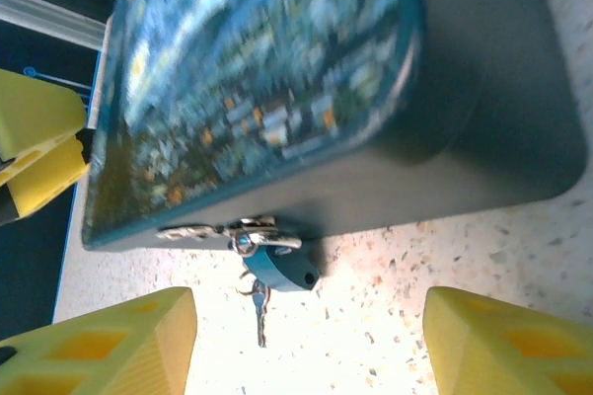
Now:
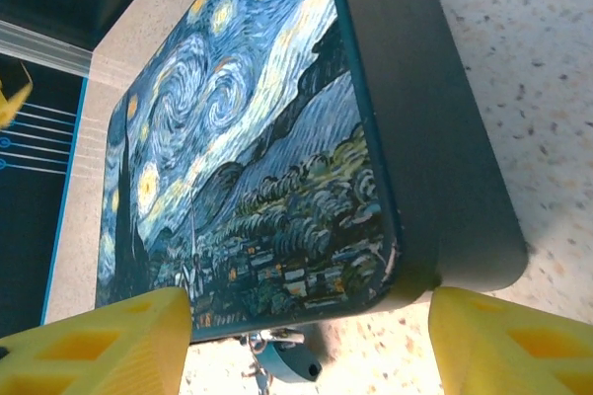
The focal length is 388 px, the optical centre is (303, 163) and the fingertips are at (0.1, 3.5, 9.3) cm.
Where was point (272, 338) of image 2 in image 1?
[263, 240]
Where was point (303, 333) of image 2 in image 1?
[300, 238]
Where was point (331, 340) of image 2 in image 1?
[332, 250]
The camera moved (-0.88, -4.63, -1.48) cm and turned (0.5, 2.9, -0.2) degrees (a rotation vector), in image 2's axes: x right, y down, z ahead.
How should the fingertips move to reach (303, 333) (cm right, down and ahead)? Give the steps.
Match in image 1: (300, 238)
Lens distortion: small
Corrected for the turn = (300, 238) rotated by (-0.5, -2.9, 0.2) degrees = (280, 242)
Shift in y = 242 - 333 = -91 px
Pixels from centre = 242 - 163 = 79 px
Depth = (focal length · move down - pixels from centre · move ahead) / shift = (388 · (-4.63) - 79 · (-1.48)) / (-91) = (-1796.44 - (-116.92)) / (-91) = -1679.52 / (-91) = 18.5 cm
Right of the camera = (x - centre x) · depth / focal length = (303 - 303) · 18.5 / 388 = 0.0 cm
Down from the camera = (y - centre y) · depth / focal length = (333 - 163) · 18.5 / 388 = 8.1 cm
Offset = (right, down, depth) - fingertips = (0.0, 8.1, 18.5) - (0.1, 3.5, 9.3) = (-0.1, 4.6, 9.2) cm
Would closing now pinch that exact spot? no
